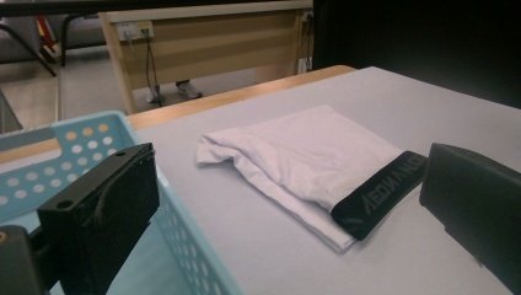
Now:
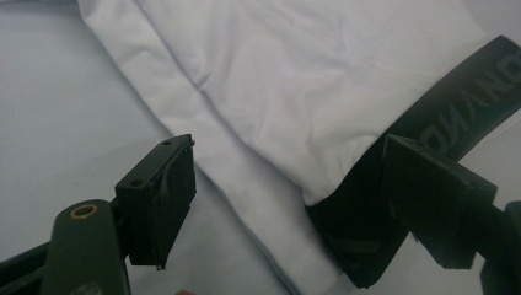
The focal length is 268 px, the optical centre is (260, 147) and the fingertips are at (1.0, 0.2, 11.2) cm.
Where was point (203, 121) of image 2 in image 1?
[283, 194]
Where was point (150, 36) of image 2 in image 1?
[257, 169]
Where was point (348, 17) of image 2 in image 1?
[335, 154]
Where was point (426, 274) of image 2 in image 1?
[397, 243]
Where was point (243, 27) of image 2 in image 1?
[292, 162]
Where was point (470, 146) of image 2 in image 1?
[403, 194]
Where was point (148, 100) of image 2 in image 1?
[260, 189]
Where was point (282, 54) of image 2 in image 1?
[309, 169]
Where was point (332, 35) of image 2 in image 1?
[329, 160]
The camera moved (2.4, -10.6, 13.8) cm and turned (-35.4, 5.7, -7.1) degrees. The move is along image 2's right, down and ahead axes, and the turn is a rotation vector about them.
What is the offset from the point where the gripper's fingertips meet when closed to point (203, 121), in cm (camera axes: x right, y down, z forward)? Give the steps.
Match in image 1: (283, 194)
Lens distortion: small
Corrected for the turn = (283, 194) rotated by (35.4, -5.7, 7.1) degrees = (261, 21)
Shift in y = 21 − 121 = -100 px
Pixels from centre = 21 − 147 = -126 px
Depth = (focal length × move down − pixels from centre × move ahead) ÷ shift = (268 × (-10.6) − (-126) × 13.8) ÷ (-100) = (-2840.8 − (-1738.8)) ÷ (-100) = -1102 ÷ (-100) = 11.0 cm
Right of the camera = (x − centre x) × depth ÷ focal length = (203 − 260) × 11.0 ÷ 268 = -2.3 cm
Down from the camera = (y − centre y) × depth ÷ focal length = (121 − 147) × 11.0 ÷ 268 = -1.1 cm
From the fingertips = (right, down, depth) − fingertips = (-2.3, -1.1, 11.0) − (1.0, 0.2, 11.2) = (-3.3, -1.3, -0.2) cm
Between the fingers? maybe
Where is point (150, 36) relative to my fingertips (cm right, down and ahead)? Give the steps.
Match in image 1: (257, 169)
Lens distortion: small
Corrected for the turn = (257, 169) rotated by (35.4, -5.7, 7.1) degrees = (235, -15)
Shift in x = 235 − 150 = 85 px
Pixels from centre = 235 − 260 = -25 px
Depth = (focal length × move right − pixels from centre × move ahead) ÷ shift = (268 × 2.4 − (-25) × 13.8) ÷ 85 = (643.2 − (-345)) ÷ 85 = 988.2 ÷ 85 = 11.6 cm
Right of the camera = (x − centre x) × depth ÷ focal length = (150 − 260) × 11.6 ÷ 268 = -4.8 cm
Down from the camera = (y − centre y) × depth ÷ focal length = (36 − 147) × 11.6 ÷ 268 = -4.8 cm
From the fingertips = (right, down, depth) − fingertips = (-4.8, -4.8, 11.6) − (1.0, 0.2, 11.2) = (-5.8, -5.0, 0.4) cm
Between the fingers? no
